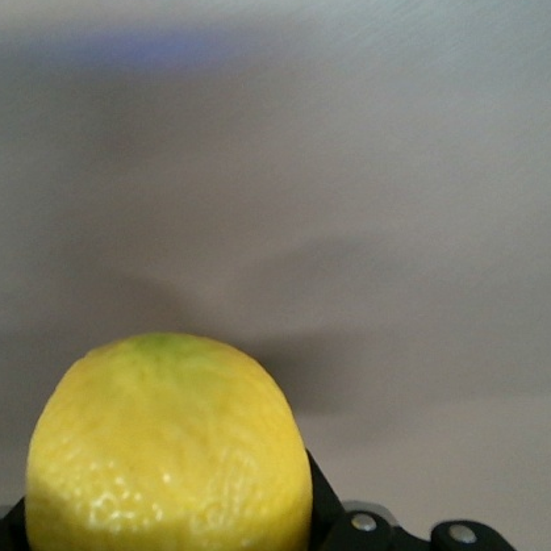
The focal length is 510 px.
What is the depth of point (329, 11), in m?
0.13
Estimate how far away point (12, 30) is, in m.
0.13
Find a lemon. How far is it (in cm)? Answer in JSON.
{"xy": [170, 480], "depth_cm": 9.7}
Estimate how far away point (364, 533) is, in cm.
10.7
